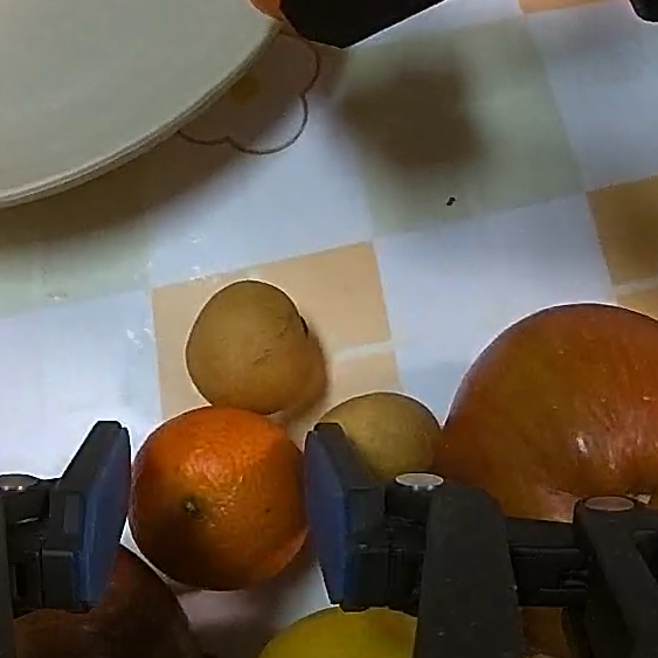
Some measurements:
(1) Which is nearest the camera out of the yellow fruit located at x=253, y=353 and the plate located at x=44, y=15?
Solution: The yellow fruit.
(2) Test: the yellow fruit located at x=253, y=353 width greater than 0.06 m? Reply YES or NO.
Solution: NO.
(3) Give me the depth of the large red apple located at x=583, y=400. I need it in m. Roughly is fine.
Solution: ~0.13 m.
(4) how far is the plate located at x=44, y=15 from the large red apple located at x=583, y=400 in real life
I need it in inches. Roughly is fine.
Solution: ~7 in.
